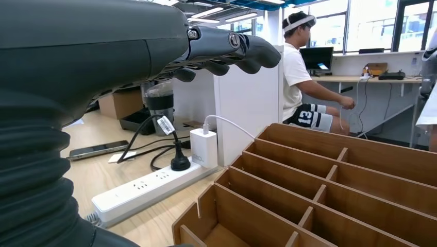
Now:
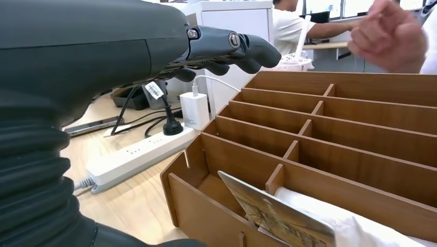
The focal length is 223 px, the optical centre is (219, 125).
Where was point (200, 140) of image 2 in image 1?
[213, 192]
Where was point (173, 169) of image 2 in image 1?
[185, 219]
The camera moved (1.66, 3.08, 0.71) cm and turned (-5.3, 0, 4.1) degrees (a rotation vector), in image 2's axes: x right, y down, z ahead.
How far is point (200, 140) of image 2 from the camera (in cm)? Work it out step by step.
In image 1: (213, 192)
Lens distortion: small
Corrected for the turn = (213, 192) rotated by (5.3, 0, -4.1) degrees = (217, 170)
Disparity in y = 170 - 140 = 30 px
Pixels from centre = 170 - 125 = 45 px
Depth = (focal length * move down - pixels from centre * move ahead) / disparity = (223 * 3.08 - 45 * 0.71) / 30 = (686.84 - 31.95) / 30 = 654.89 / 30 = 21.8 cm
